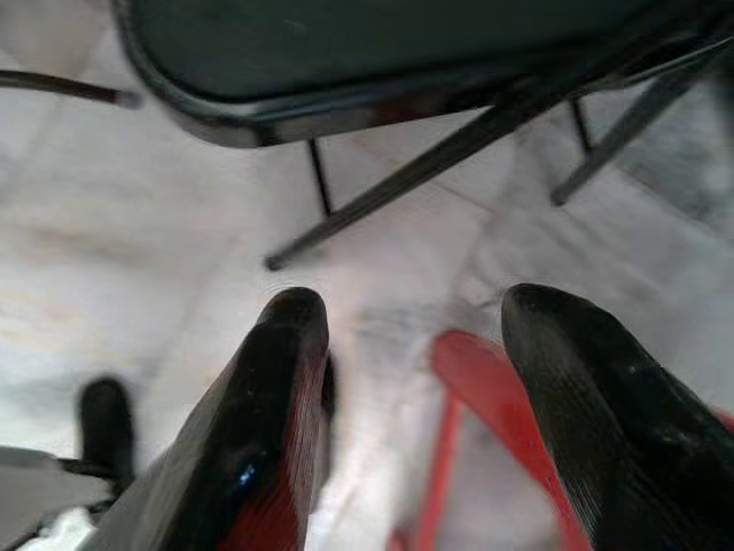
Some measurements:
Query: what is distance of the spot at pixel (104, 209) to the camera
Result: The distance from the camera to the spot at pixel (104, 209) is 662 millimeters.
Query: distance camera the spot at pixel (337, 301)
Result: The spot at pixel (337, 301) lies at roughly 663 millimeters from the camera.
Query: Verify: the spot at pixel (71, 346) has smaller depth from the camera than the spot at pixel (562, 23).
Result: No
Query: How distant is the spot at pixel (562, 23) from the spot at pixel (337, 301)?
Result: The estimated distance from the spot at pixel (562, 23) to the spot at pixel (337, 301) is 470 millimeters.
Query: What distance is there between the spot at pixel (104, 209) and the spot at pixel (110, 431)?
Result: Measured in 3D, the distance from the spot at pixel (104, 209) to the spot at pixel (110, 431) is 308 millimeters.
Query: How far into the scene is the spot at pixel (110, 431), counting from the camera?
Result: The z-distance from the camera to the spot at pixel (110, 431) is 616 millimeters.
Query: Judging from the image, how far is the spot at pixel (71, 346) from the spot at pixel (147, 263)?
Result: Taking depth into account, the spot at pixel (71, 346) and the spot at pixel (147, 263) are 154 millimeters apart.
